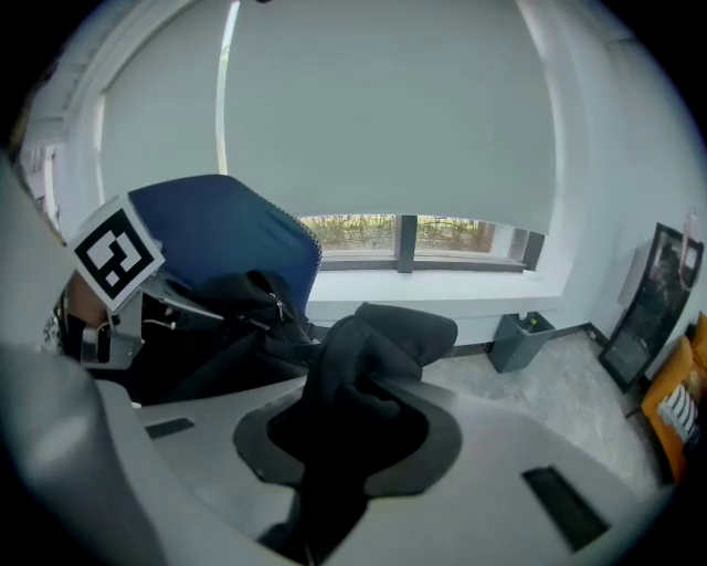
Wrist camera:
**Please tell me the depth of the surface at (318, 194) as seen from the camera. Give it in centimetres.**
60.3 cm

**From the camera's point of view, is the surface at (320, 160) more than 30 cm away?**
yes

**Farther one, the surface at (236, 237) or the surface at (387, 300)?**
the surface at (387, 300)

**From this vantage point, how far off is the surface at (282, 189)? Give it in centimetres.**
59.5 cm

